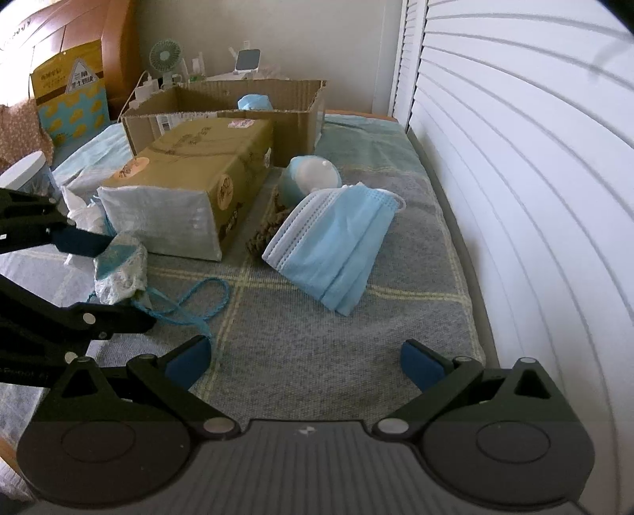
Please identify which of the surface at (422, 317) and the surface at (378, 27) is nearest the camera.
The surface at (422, 317).
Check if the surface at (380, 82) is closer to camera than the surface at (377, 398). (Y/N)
N.
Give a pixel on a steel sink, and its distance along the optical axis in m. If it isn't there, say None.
None
